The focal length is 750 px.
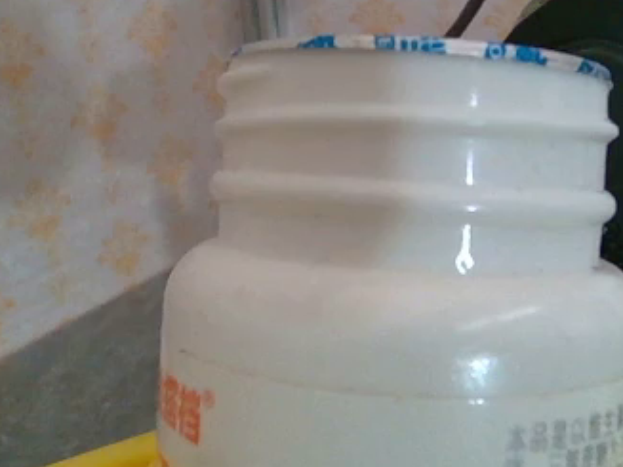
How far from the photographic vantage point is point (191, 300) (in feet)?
0.21

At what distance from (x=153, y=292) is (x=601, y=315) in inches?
25.88

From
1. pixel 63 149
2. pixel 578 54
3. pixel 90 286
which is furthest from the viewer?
pixel 90 286

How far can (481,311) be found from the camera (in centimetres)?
5.5

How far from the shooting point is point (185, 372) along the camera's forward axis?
0.06 m

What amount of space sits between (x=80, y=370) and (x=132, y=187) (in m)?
0.18

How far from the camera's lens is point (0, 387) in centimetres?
57.1

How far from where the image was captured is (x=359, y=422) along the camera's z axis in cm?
5.4

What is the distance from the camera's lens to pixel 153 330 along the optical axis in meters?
0.63

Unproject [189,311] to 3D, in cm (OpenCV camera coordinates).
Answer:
(-1.0, 0.6, 6.3)

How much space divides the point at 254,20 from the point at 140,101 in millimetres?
163

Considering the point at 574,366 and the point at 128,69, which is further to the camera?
the point at 128,69

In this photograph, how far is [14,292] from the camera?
0.62 metres

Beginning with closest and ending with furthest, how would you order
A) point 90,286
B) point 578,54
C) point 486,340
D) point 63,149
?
point 486,340
point 578,54
point 63,149
point 90,286

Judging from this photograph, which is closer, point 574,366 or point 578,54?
point 574,366

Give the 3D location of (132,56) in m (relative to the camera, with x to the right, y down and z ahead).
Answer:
(-0.158, -0.158, 0.672)

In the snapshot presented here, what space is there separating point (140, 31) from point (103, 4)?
0.04m

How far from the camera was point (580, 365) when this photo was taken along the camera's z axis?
5.7 cm

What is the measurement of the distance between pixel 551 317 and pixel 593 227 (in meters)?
0.01

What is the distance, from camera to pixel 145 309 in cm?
66.3

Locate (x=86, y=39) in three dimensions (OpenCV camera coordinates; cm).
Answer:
(-18.6, -16.2, 62.9)

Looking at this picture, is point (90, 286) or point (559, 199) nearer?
point (559, 199)
